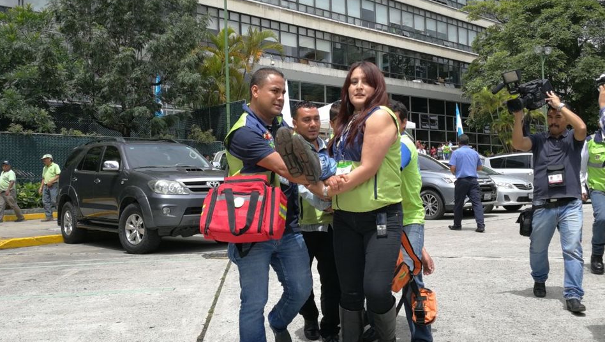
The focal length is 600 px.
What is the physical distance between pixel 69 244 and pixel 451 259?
23.2ft

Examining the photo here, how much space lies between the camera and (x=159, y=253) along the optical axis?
30.8 ft

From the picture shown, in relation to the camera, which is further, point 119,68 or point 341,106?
point 119,68

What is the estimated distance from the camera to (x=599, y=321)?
15.7 feet

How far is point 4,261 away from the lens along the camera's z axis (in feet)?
30.4

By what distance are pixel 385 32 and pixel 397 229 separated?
35.5 m

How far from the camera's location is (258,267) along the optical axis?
3494 mm

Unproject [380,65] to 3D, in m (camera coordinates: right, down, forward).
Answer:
(4.86, -6.55, 37.40)

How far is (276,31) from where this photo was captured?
31.8m

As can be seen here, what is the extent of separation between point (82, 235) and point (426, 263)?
858cm

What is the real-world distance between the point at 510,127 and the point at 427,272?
36384 mm

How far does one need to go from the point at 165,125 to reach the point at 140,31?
3623 millimetres

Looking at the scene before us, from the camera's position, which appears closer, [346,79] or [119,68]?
[346,79]

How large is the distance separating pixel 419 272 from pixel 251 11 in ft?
92.5

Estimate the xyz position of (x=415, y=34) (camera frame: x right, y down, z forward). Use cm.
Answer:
(752, -912, 4009)

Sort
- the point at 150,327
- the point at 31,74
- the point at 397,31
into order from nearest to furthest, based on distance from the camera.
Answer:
the point at 150,327 → the point at 31,74 → the point at 397,31

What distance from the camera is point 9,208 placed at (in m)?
17.3

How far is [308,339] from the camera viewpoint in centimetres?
456

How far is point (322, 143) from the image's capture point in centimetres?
469

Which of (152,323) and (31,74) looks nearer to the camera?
(152,323)

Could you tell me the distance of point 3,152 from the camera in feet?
60.5

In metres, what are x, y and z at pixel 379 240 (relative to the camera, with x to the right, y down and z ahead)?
(0.42, 0.38, 3.33)

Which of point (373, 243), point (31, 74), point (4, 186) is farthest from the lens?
point (31, 74)
